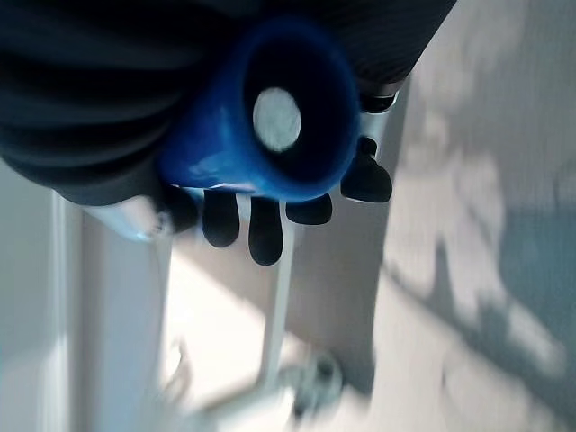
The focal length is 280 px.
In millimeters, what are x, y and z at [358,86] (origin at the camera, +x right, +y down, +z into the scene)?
(29, -49, 98)

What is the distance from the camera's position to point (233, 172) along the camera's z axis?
6.3 cm

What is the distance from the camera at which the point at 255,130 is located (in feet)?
0.193

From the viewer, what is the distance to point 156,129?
0.063 meters

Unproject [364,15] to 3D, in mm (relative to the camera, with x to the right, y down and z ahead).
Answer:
(21, -50, 67)

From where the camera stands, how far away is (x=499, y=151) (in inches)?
17.14

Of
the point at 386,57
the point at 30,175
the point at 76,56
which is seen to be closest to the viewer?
the point at 76,56

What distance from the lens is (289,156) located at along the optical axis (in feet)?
0.216

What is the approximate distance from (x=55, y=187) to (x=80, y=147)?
0.021 metres

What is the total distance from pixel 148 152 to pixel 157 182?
17 mm

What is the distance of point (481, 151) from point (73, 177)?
54.2 centimetres

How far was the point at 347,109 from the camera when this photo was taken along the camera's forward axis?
0.066m

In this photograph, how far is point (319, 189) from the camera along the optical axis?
0.065m

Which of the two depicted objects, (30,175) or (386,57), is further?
(386,57)

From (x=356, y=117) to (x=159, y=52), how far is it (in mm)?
43

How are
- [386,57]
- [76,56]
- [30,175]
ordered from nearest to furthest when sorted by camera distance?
[76,56], [30,175], [386,57]

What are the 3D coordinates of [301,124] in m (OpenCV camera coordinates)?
(0.007, -0.026, 0.069)

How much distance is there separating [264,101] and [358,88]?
0.055 metres

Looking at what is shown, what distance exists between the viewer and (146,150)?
69 mm

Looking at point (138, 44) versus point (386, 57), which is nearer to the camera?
point (138, 44)

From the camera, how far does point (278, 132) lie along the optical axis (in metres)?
0.064

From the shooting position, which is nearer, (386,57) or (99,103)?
(99,103)

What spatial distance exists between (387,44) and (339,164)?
40 mm
